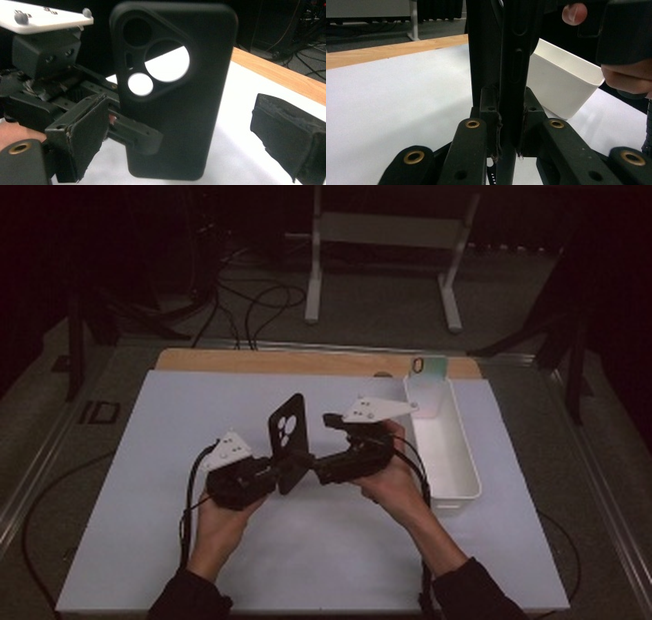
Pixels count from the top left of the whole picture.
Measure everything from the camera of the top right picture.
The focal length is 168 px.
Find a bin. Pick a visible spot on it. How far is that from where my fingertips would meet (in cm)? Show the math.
Where the fingertips would meet: at (503, 103), depth ≈ 11.4 cm
Bin: at (560, 85), depth ≈ 30.1 cm
Forward = object depth - fingertip depth = 30.1 - 11.4 = 18.7 cm
Right of the fingertips ≈ 11.9 cm
Down from the fingertips ≈ -2.0 cm
Distance = sqrt(forward^2 + right^2 + down^2) = sqrt(18.7^2 + 11.9^2 + (-2.0)^2) = 22.3 cm
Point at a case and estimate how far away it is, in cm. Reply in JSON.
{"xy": [510, 58], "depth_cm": 6.6}
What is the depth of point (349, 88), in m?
0.268
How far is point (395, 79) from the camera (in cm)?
31.0
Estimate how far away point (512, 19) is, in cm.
5.9
